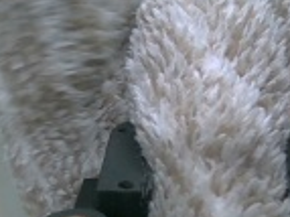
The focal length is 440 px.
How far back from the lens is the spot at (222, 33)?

It's roughly 8.9cm from the lens.

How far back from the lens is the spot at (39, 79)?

It's roughly 11.8cm from the lens.

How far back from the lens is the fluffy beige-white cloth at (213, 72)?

It's roughly 8.6cm from the lens.

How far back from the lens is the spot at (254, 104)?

It's roughly 8.5cm from the lens.

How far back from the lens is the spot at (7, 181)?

It's roughly 24.6cm from the lens.

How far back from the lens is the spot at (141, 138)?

It's roughly 9.0cm from the lens.

